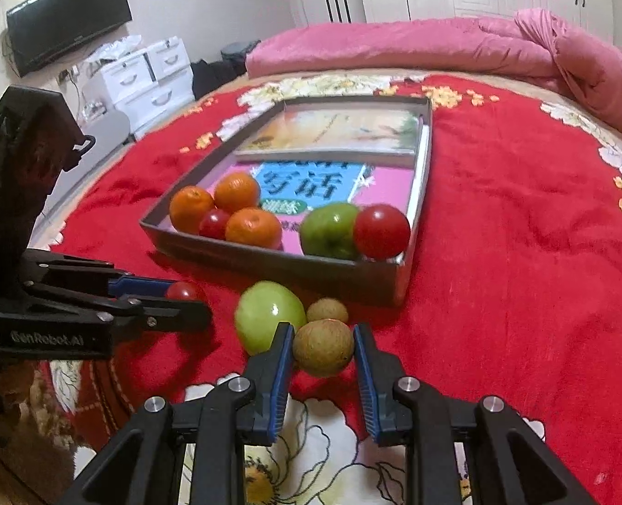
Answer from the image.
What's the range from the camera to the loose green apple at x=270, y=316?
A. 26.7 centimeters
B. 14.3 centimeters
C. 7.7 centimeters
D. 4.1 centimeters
B
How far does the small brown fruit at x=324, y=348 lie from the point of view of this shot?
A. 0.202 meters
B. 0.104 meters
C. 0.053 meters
B
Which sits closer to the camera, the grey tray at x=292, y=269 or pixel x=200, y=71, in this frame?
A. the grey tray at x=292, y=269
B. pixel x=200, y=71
A
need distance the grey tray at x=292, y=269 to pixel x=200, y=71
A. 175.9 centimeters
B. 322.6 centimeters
A
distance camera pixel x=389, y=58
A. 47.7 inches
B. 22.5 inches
B
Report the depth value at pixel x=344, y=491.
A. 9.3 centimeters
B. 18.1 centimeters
A
